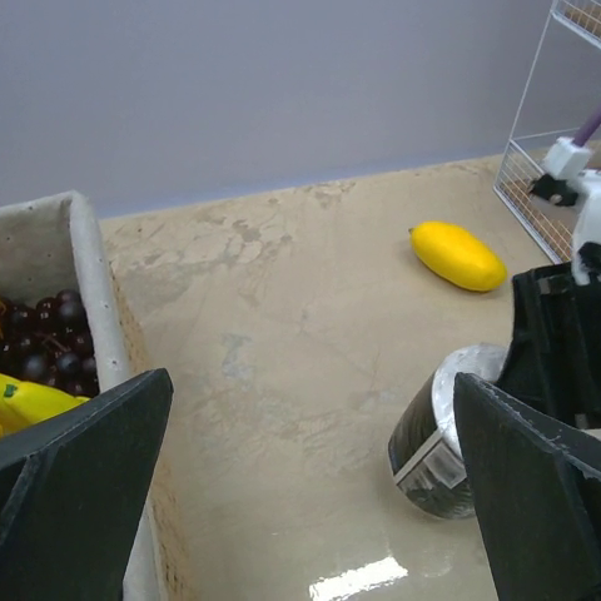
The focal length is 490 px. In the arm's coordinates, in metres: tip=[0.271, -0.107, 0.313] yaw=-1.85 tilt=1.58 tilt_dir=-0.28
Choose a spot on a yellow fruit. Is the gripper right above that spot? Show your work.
Yellow fruit: pixel (445, 247)
Spot straight below the gripper: (316, 599)
Error right in the image ≈ 0.139 m
Error up in the image ≈ 0.342 m
Image right, in the arm's axes = (cos(yaw), sin(yaw)) = (cos(-1.85), sin(-1.85)) = (-0.276, -0.961)
Image up, in the arm's axes = (-sin(yaw), cos(yaw)) = (0.961, -0.276)
Move = error right × image right + error up × image up = 0.139 × (-0.276, -0.961) + 0.342 × (0.961, -0.276) = (0.290, -0.228) m
Target = tip + move = (0.271, -0.107) + (0.290, -0.228) = (0.561, -0.335) m
Distance to move = √(0.290² + (-0.228)²) = 0.369 m
Lined up (within 0.02 m)? 0.369 ≥ 0.02, so no
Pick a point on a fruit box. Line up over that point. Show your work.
Fruit box: pixel (38, 247)
Spot straight below the gripper: (316, 599)
Error right in the image ≈ -0.238 m
Error up in the image ≈ 0.227 m
Image right, in the arm's axes = (cos(yaw), sin(yaw)) = (cos(-1.85), sin(-1.85)) = (-0.276, -0.961)
Image up, in the arm's axes = (-sin(yaw), cos(yaw)) = (0.961, -0.276)
Move = error right × image right + error up × image up = -0.238 × (-0.276, -0.961) + 0.227 × (0.961, -0.276) = (0.284, 0.166) m
Target = tip + move = (0.271, -0.107) + (0.284, 0.166) = (0.555, 0.059) m
Distance to move = √(0.284² + 0.166²) = 0.329 m
Lined up before moving (within 0.02 m)? 0.329 ≥ 0.02, so no
